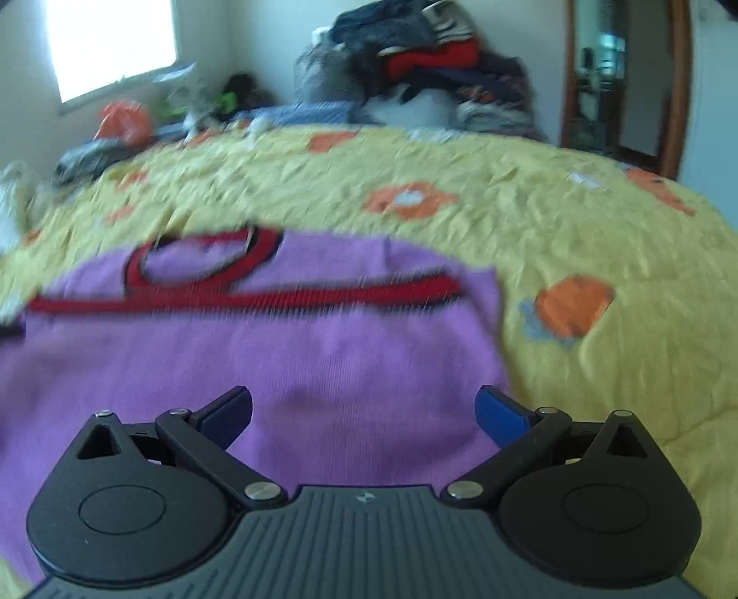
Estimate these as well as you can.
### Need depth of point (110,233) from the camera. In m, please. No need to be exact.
0.38 meters

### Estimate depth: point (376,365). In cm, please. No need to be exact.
18 centimeters

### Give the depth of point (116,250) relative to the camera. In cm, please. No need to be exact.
31 centimeters

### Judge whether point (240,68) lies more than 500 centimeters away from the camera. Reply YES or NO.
NO

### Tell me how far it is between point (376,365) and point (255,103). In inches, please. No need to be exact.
116 inches

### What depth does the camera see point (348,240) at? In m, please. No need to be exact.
0.28 meters

